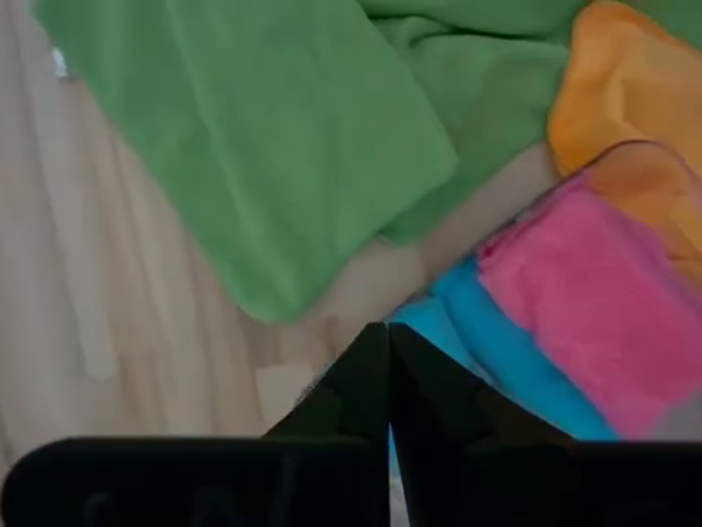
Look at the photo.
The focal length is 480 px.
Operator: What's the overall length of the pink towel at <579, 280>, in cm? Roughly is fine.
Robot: 14
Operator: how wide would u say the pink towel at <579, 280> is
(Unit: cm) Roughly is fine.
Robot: 9
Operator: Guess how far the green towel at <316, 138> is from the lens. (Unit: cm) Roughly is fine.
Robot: 32
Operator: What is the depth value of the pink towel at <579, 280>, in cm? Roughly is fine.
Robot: 28
